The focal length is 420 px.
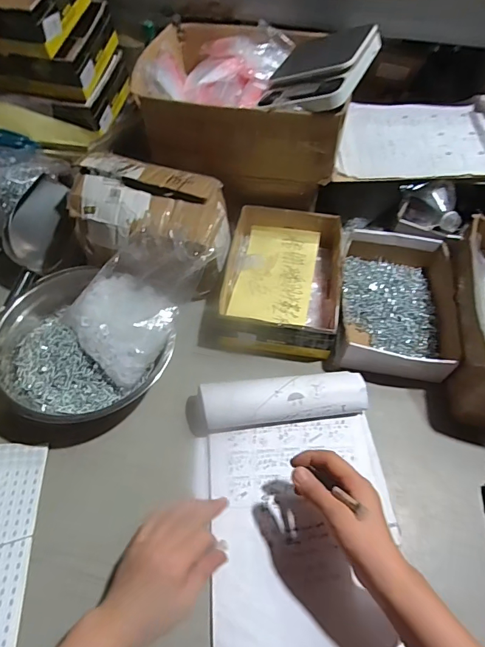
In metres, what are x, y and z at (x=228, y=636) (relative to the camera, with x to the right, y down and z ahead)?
(-0.015, 0.337, 0.456)

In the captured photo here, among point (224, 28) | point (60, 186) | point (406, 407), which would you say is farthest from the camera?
point (224, 28)

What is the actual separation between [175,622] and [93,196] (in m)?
0.526

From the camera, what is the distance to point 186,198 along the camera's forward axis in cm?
62.4

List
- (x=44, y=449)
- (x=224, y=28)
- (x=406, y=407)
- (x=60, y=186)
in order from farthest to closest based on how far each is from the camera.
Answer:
1. (x=224, y=28)
2. (x=60, y=186)
3. (x=406, y=407)
4. (x=44, y=449)

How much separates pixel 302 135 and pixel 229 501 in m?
0.531

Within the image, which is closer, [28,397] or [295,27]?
[28,397]

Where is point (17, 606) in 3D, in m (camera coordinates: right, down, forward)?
(-0.244, 0.307, 0.460)

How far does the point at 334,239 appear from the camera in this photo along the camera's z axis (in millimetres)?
744

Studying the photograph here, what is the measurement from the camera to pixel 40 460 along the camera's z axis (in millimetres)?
543

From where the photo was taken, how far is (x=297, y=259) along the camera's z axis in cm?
73.9

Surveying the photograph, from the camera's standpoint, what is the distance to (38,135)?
0.768 metres

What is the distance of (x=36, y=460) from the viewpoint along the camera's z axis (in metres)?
0.543

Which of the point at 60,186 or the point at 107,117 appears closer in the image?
the point at 60,186

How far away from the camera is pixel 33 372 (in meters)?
0.576

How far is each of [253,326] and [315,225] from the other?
256 mm

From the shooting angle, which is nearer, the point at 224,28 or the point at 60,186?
the point at 60,186

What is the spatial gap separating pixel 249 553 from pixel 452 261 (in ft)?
1.740

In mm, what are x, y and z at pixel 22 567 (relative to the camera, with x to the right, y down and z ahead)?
(-249, 275, 479)

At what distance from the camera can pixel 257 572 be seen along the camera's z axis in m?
0.486

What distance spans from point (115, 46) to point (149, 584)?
882mm

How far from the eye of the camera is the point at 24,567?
47.9 centimetres

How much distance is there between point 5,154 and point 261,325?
51.0cm
